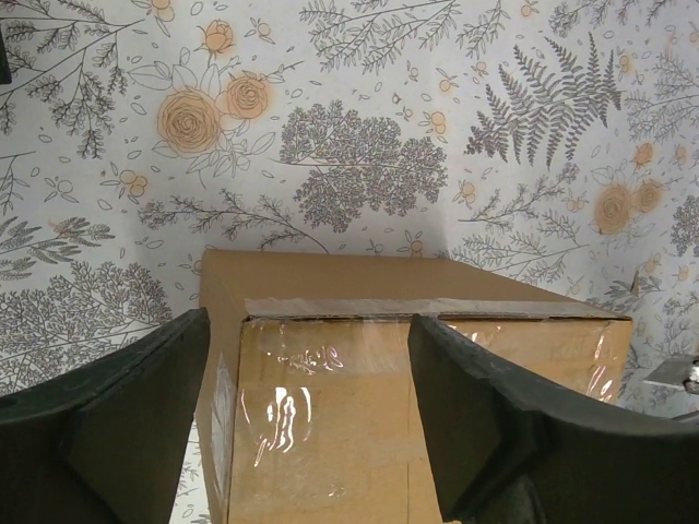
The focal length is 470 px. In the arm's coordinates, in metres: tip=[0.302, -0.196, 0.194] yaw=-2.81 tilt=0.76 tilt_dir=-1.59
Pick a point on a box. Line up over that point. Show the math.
Box: at (309, 419)
Spot straight below the gripper: (273, 295)
Gap right in the picture: about 0.009 m
Gap up in the picture: about -0.047 m
Picture right, in the arm's axes = (cos(yaw), sin(yaw)) = (cos(-2.81), sin(-2.81)) = (-0.946, -0.326)
Picture up, in the arm's axes = (-sin(yaw), cos(yaw)) = (0.326, -0.946)
Move = gap right * picture right + gap up * picture up = 0.009 * (-0.946, -0.326) + (-0.047) * (0.326, -0.946) = (-0.024, 0.042) m
Target = tip + move = (0.302, -0.196) + (-0.024, 0.042) = (0.278, -0.154) m
Distance to move = sqrt((-0.024)^2 + 0.042^2) = 0.048 m
Lined up already (within 0.02 m)? 0.048 >= 0.02, so no
